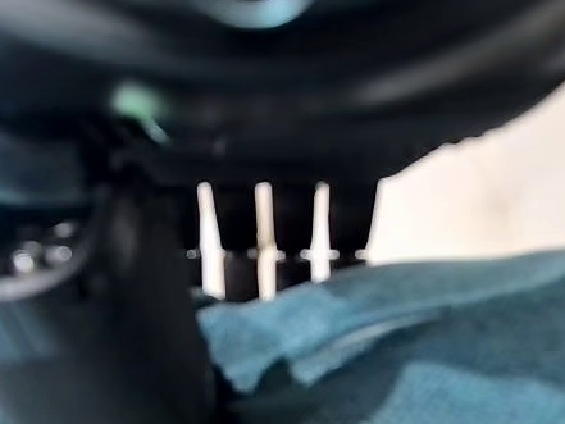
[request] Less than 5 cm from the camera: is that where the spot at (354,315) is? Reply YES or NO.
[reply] NO
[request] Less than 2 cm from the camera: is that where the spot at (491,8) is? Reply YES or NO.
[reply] NO
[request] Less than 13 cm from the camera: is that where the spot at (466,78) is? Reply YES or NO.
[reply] YES
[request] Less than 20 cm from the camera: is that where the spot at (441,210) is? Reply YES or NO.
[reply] NO
